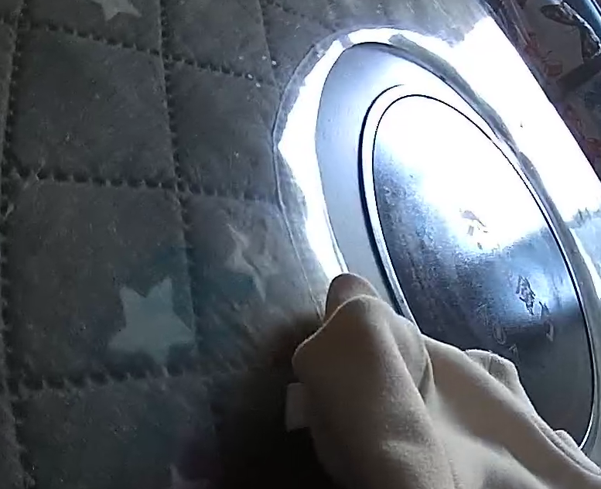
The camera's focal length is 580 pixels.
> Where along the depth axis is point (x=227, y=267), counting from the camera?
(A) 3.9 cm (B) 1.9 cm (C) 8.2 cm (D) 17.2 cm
(D)
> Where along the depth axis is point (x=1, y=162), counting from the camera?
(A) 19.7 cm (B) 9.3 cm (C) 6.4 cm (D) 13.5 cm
(D)
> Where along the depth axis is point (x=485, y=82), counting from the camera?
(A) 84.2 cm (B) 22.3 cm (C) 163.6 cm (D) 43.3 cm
(D)
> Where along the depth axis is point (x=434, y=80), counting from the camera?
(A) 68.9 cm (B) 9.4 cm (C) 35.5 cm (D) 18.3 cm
(C)
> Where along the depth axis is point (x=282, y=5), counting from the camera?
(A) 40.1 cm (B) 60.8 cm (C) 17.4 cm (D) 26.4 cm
(D)
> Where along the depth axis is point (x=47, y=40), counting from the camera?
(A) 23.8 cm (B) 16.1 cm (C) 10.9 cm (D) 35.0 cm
(B)
